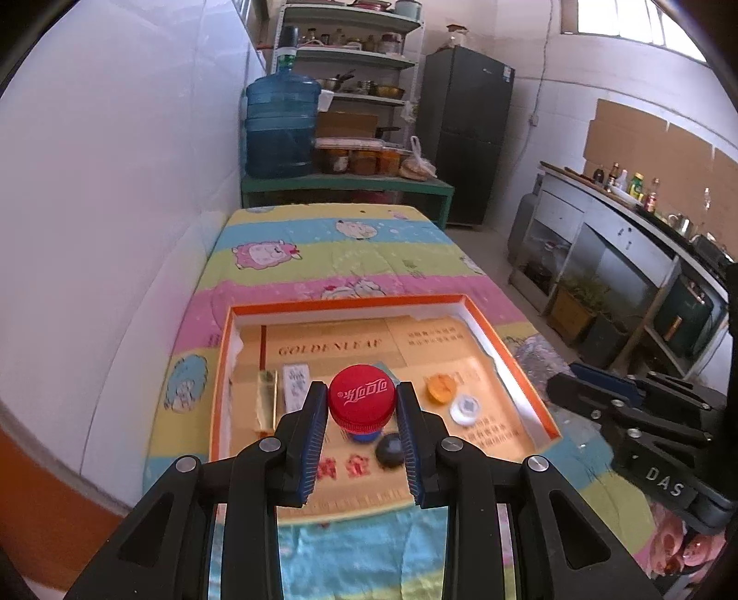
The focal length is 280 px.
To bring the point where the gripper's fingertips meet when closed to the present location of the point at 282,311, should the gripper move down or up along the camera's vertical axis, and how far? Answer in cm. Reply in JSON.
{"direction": "up", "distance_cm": 4.0}

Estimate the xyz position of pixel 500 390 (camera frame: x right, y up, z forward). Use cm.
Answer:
(15.2, -8.2, 28.4)

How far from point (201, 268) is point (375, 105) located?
210.3 cm

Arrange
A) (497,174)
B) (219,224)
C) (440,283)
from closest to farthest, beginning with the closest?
(440,283) → (219,224) → (497,174)

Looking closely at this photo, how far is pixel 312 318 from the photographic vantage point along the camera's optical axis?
0.333 meters

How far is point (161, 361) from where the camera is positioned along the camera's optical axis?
255 mm

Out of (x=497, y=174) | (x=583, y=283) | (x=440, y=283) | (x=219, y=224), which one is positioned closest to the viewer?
(x=440, y=283)

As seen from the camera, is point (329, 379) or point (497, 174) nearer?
point (329, 379)

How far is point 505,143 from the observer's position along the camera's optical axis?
6.087 ft

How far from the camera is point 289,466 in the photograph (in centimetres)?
7.2

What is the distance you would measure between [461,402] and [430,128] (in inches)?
83.12

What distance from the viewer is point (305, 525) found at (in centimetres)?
16.6

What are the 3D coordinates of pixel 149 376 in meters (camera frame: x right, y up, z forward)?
(-0.216, -0.061, 0.223)

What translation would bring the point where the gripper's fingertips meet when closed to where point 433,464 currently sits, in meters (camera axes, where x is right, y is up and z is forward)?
(0.021, -0.008, -0.057)

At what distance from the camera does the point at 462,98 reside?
4.882ft

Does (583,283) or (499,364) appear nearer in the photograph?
(499,364)

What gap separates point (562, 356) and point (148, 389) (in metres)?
1.472

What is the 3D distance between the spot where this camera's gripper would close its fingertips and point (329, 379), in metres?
0.149

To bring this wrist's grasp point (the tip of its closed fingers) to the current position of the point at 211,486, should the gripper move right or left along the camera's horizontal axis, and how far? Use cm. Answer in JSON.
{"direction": "left", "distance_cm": 4.3}

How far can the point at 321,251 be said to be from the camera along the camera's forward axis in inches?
19.29

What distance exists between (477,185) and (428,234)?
1.797m

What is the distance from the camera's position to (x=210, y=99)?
1.232 feet

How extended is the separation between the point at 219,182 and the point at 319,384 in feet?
2.070

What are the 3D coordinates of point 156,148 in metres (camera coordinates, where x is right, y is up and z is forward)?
(-0.241, 0.195, 0.221)

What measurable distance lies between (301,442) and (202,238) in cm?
47.9

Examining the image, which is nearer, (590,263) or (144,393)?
(144,393)

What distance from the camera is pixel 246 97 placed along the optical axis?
2.311ft
